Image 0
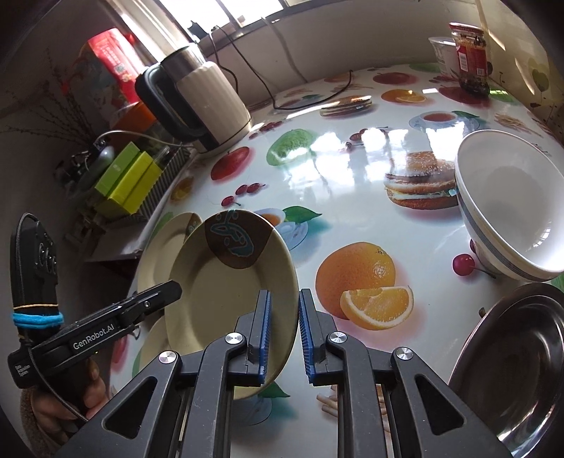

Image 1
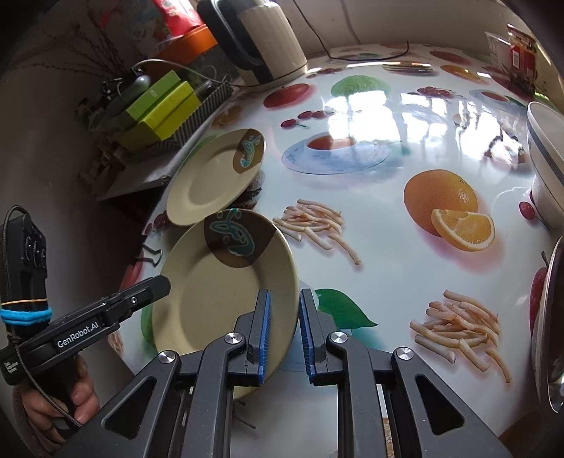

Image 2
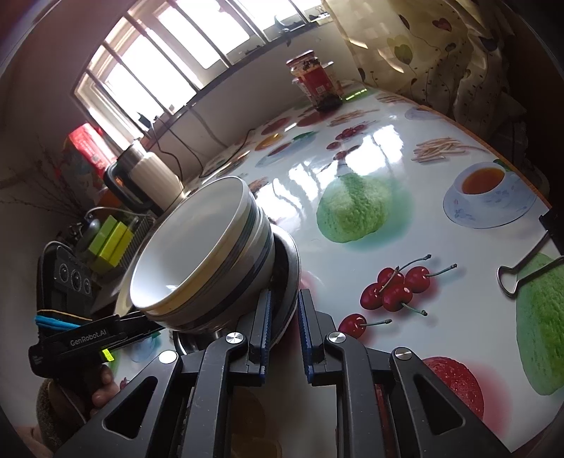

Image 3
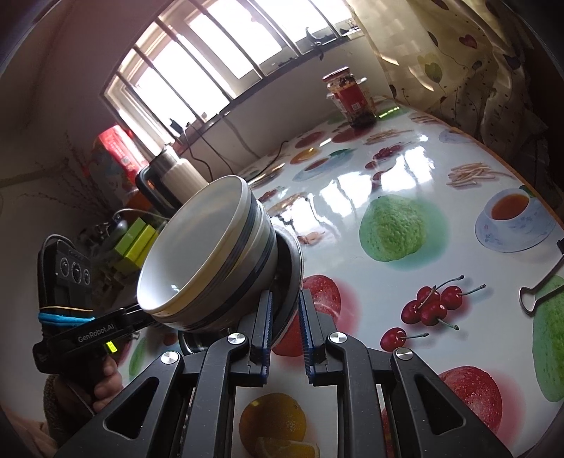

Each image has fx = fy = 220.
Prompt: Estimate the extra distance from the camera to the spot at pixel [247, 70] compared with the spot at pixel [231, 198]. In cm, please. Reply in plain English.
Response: Approximately 43.0cm.

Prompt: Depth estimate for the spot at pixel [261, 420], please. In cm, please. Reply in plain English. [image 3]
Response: It's roughly 13.0cm from the lens.

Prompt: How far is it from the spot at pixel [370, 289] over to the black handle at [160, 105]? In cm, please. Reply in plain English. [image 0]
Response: Somewhere around 37.8cm.

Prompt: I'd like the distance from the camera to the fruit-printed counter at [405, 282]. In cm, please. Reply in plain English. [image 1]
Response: About 12.0cm.

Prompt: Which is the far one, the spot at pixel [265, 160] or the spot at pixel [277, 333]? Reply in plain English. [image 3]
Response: The spot at pixel [265, 160] is further away.

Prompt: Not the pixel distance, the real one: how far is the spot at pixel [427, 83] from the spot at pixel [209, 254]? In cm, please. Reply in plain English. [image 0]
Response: They're about 46.6cm apart.

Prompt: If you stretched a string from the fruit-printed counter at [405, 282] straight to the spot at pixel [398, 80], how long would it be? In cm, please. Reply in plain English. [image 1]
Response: Estimated: 29.6cm.

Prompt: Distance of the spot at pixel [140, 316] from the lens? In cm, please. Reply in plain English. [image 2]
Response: Maybe 13.6cm.

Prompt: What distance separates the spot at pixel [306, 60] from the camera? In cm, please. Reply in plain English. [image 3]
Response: Approximately 48.9cm.

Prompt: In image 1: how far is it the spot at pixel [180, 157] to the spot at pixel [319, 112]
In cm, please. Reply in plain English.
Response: About 28.4cm.

